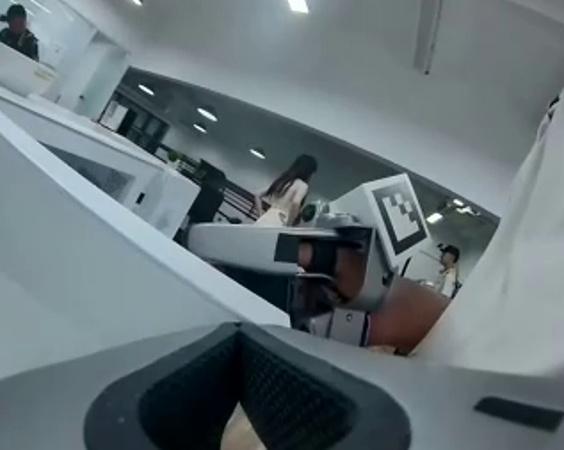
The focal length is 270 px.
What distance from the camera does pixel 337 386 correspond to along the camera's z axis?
0.069m

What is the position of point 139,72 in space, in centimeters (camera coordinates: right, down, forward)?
(-270.2, -296.4, 422.7)

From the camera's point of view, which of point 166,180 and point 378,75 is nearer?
point 166,180

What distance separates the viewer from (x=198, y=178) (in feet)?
7.070

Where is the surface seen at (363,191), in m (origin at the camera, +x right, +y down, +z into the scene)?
(0.059, -0.024, 0.192)

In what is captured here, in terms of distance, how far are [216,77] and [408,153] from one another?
2.984 m

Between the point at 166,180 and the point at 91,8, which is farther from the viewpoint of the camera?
the point at 91,8

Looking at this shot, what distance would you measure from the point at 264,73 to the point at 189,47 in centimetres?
158.9

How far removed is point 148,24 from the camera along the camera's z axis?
4013mm

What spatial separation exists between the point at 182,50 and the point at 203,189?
334.1 centimetres

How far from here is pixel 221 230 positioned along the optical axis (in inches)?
6.79

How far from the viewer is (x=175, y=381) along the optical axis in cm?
7.1

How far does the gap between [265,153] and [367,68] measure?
2.162 metres

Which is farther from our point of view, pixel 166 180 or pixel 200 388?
pixel 166 180

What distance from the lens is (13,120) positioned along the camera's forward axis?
0.649 feet

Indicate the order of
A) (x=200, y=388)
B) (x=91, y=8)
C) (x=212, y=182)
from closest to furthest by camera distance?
(x=200, y=388)
(x=212, y=182)
(x=91, y=8)

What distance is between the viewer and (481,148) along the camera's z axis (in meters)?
2.792

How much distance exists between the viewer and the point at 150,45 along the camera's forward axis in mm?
4021

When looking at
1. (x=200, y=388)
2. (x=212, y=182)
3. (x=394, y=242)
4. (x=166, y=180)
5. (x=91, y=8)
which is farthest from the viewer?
(x=91, y=8)

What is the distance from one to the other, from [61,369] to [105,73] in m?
6.142

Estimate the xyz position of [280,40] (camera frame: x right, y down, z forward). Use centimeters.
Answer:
(4.7, -258.3, 327.2)

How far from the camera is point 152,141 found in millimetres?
4411

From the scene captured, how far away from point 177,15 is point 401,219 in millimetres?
5648
